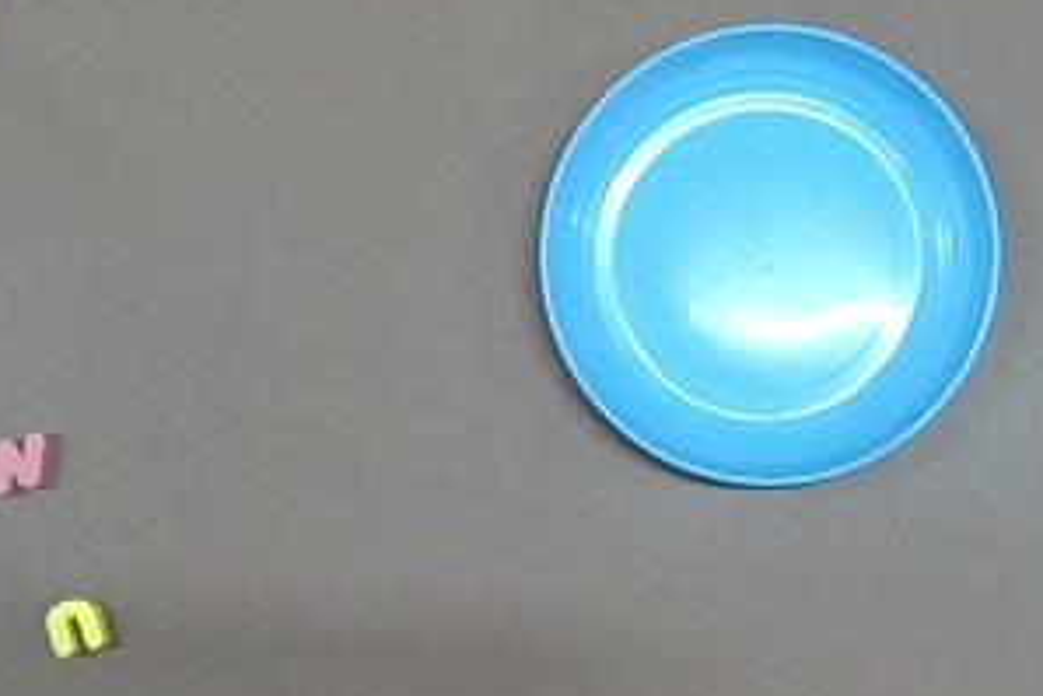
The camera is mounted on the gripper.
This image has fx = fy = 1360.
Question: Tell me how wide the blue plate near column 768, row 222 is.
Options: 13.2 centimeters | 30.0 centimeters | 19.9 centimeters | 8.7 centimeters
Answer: 19.9 centimeters

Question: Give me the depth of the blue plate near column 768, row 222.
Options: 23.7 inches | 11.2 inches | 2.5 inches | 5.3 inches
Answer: 23.7 inches

